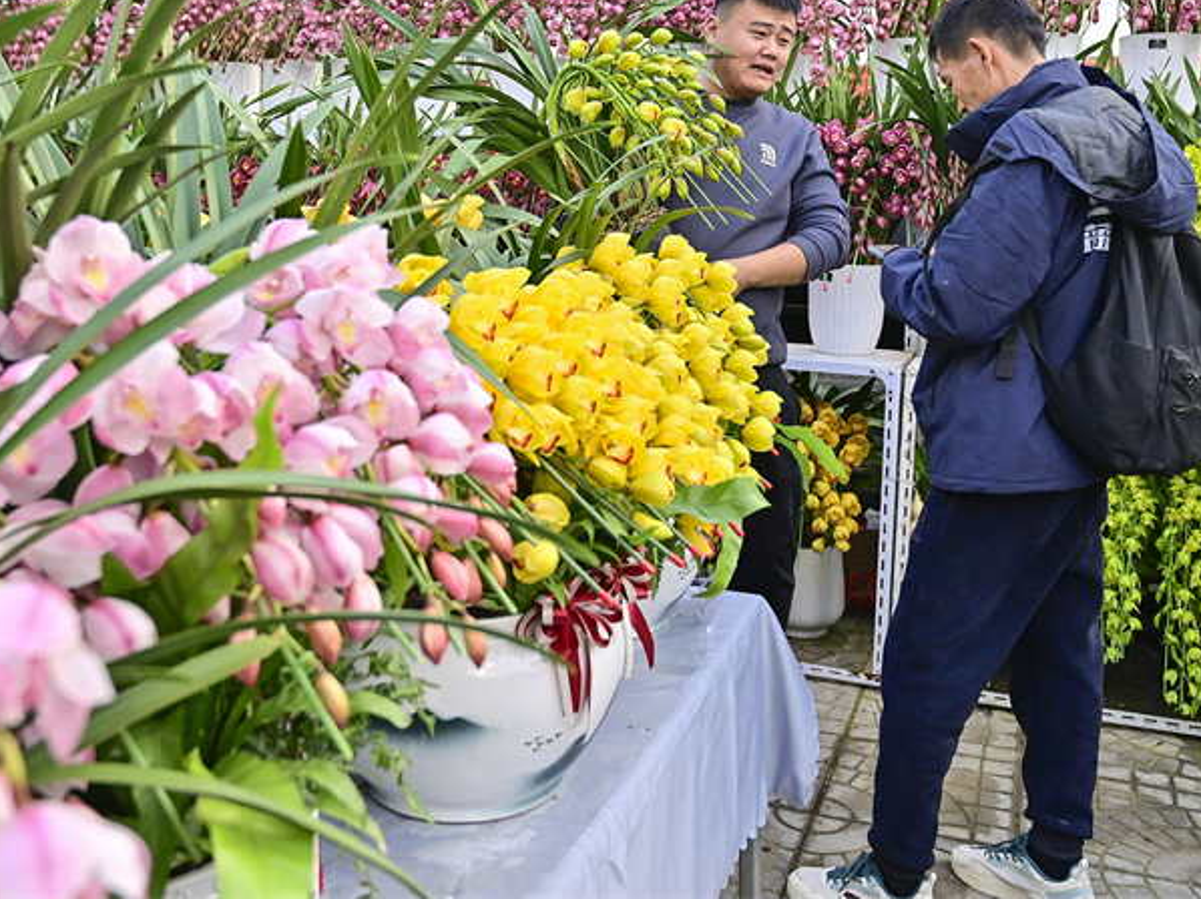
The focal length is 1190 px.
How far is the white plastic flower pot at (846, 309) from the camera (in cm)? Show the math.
Opposite edges: (845, 265), (845, 354)
True span ≈ 19.2 cm
Span in pixels = 354 - 265 = 89 px
Depth = focal length * true span / span in pixels = 1190 * 19.2 / 89 = 256.7 cm
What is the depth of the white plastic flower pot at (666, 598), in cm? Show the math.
Opposite edges: (695, 558), (646, 621)
True span ≈ 6.7 cm
Span in pixels = sqrt((695 - 646)^2 + (621 - 558)^2) = 80 px
Depth = focal length * true span / span in pixels = 1190 * 6.7 / 80 = 99.7 cm
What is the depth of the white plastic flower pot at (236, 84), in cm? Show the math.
Opposite edges: (211, 78), (262, 78)
True span ≈ 11.5 cm
Span in pixels = 262 - 211 = 51 px
Depth = focal length * true span / span in pixels = 1190 * 11.5 / 51 = 268.3 cm
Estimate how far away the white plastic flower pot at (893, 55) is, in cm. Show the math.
Opposite edges: (886, 39), (886, 94)
True span ≈ 11.9 cm
Span in pixels = 94 - 39 = 55 px
Depth = focal length * true span / span in pixels = 1190 * 11.9 / 55 = 257.5 cm
